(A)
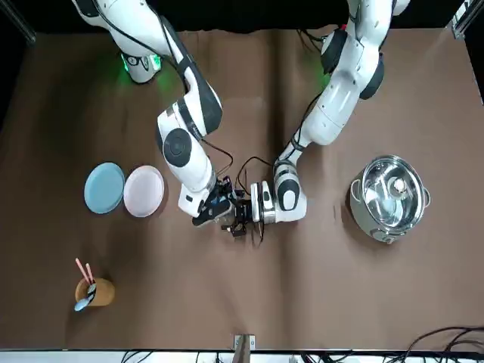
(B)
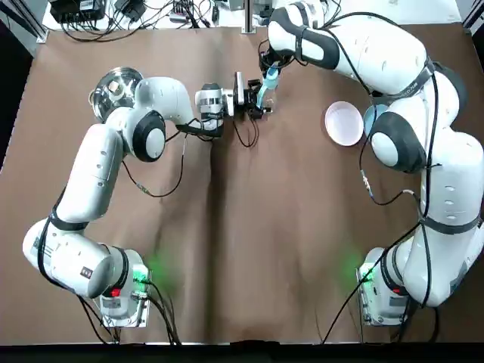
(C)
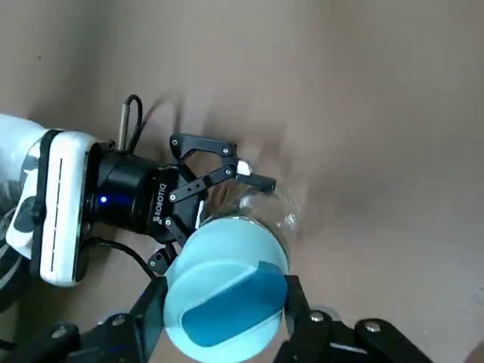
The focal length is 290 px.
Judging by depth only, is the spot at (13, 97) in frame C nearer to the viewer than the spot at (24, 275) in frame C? No
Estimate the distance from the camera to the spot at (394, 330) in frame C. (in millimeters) 95 mm
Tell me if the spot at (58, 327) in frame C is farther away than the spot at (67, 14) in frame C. No
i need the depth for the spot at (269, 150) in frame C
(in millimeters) 330 mm
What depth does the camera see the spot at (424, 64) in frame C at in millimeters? 296 mm
